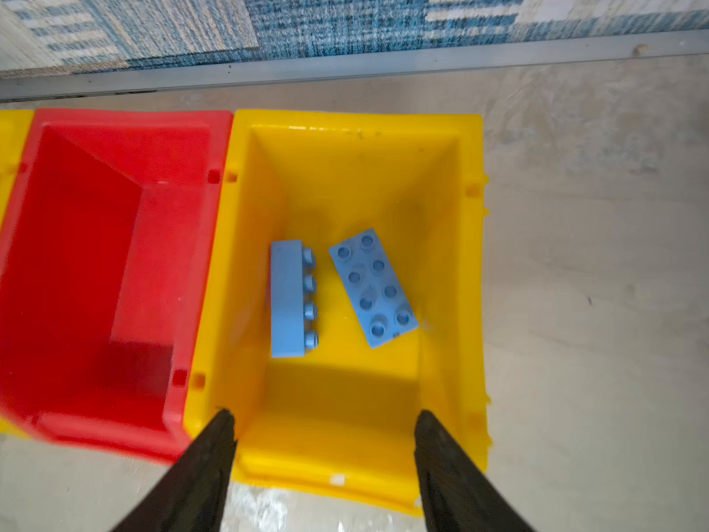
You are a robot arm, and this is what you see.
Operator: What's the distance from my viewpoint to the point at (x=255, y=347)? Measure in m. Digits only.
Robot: 0.170
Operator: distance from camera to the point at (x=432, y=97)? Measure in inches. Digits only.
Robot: 9.1
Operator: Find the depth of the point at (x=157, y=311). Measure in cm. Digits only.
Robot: 20.3
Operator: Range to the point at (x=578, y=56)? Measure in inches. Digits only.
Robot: 9.9
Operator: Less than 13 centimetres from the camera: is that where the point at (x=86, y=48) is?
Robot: No.
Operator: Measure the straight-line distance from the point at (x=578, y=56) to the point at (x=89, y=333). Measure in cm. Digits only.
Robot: 40.8
